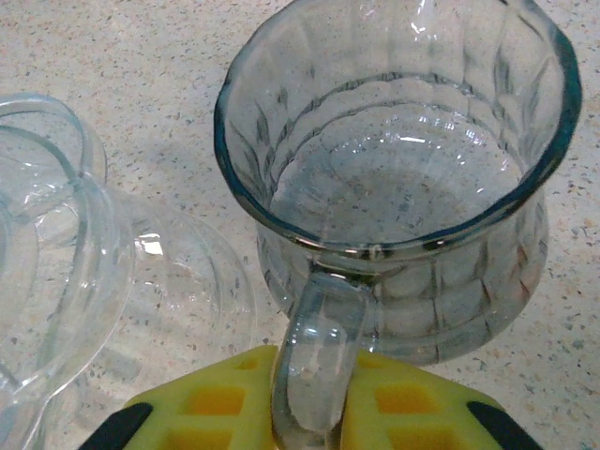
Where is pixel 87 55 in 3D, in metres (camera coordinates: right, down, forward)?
(-0.150, -0.121, 0.254)

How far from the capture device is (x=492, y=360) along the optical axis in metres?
0.141

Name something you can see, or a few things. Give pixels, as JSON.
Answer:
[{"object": "clear ribbed glass cup", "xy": [403, 169]}]

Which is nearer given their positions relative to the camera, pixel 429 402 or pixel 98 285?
pixel 429 402

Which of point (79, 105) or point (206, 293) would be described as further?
point (79, 105)

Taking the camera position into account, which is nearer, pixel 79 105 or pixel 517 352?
pixel 517 352

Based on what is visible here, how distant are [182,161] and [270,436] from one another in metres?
0.168

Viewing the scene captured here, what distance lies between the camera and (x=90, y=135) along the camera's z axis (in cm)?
22.2

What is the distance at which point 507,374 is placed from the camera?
13.9cm

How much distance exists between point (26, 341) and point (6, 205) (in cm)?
8.7

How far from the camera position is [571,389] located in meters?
0.134

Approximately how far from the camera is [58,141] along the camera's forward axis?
0.735 feet

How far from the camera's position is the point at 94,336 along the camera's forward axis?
0.553ft

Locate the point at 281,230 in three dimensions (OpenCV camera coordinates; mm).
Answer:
(-5, 0, 85)

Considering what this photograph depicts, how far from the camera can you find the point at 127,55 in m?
0.248

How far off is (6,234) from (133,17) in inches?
6.87

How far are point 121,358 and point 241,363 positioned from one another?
11.1 centimetres

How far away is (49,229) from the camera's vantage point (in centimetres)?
19.8
